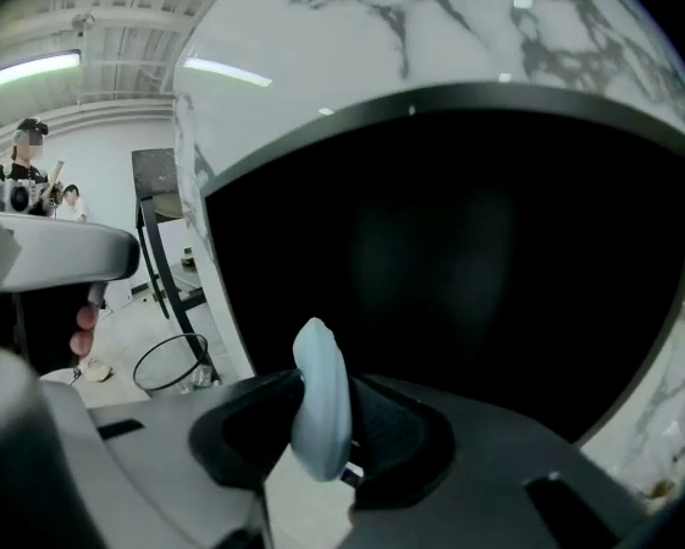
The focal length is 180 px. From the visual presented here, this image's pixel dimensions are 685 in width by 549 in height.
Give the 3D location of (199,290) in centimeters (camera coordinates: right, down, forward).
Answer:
(-52.8, 5.5, 56.8)

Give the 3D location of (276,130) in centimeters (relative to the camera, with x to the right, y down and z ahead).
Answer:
(-3.0, -6.8, 7.1)

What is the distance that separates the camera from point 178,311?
18.91 inches

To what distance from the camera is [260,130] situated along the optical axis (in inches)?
2.96

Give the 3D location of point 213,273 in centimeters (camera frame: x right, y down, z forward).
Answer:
(-13.5, -0.2, 16.6)

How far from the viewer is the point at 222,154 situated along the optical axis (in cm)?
9.7

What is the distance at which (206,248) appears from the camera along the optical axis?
6.06 inches

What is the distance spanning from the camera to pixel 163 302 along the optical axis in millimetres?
991

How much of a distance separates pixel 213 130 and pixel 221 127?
0.049ft

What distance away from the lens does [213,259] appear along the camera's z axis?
15.5 centimetres

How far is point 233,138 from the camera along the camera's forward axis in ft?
0.286

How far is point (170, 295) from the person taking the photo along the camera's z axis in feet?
1.497

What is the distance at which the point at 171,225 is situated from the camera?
2043 millimetres
